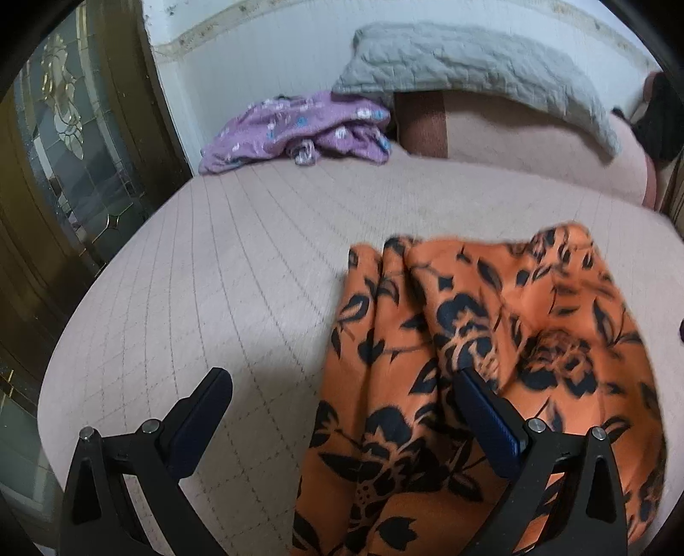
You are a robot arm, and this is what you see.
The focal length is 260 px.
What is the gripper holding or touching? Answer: Nothing is clasped between its fingers; the right one overlaps the orange floral cloth and may be touching it.
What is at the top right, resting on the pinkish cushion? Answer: It is a grey-blue quilted pillow or folded cover.
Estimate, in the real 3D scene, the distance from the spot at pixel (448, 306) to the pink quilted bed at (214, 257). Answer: 27.4 cm
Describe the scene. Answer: A wrist or hand-held camera looks across a pale quilted bed, with two dark gripper fingers in the foreground. An orange cloth with a dark floral print lies in front, and more fabric and pillows or cushions are at the far side. A dark-framed panel with decorative glass stands at the left.
